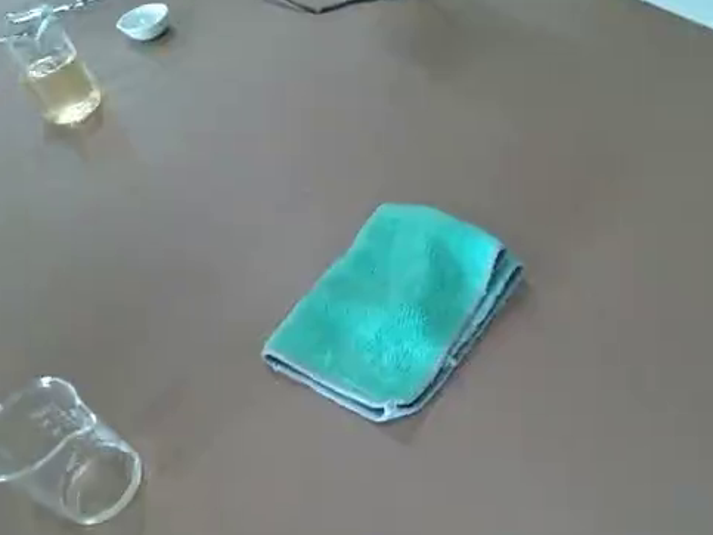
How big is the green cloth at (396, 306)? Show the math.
Real size ≈ 14.4 cm
Edge pixels: (328, 395), (463, 222)
Size in pixels = √((463 - 328)² + (395 - 222)²) = 219 px
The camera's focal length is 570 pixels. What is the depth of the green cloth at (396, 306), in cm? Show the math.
Depth = focal length × real size / size in pixels = 570 × 14.4 / 219 = 37.5 cm
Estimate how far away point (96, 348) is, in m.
0.419
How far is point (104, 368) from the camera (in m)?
0.405
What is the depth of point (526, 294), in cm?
36.7
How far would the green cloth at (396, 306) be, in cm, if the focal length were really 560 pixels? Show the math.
Depth = focal length × real size / size in pixels = 560 × 14.4 / 219 = 36.8 cm
